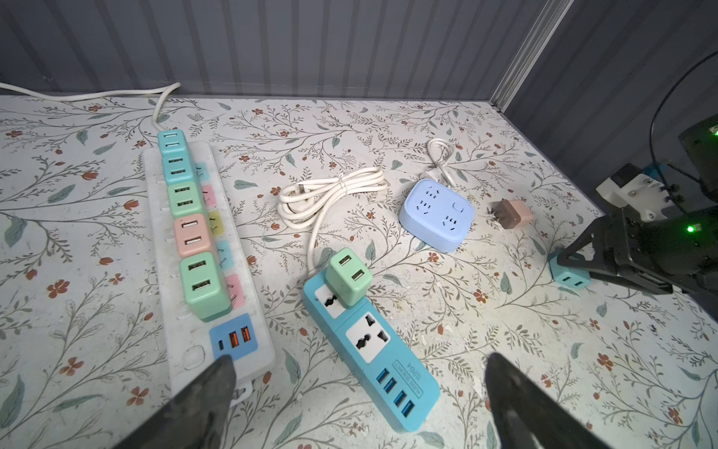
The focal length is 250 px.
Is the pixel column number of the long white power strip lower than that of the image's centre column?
Yes
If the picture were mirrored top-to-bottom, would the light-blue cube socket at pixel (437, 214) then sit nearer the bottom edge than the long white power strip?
Yes
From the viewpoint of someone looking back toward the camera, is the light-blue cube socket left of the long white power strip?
Yes
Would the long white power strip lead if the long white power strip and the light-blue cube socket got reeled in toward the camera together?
Yes
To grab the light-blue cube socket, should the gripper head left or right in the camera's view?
Right
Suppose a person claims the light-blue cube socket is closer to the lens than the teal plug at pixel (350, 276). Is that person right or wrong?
Wrong
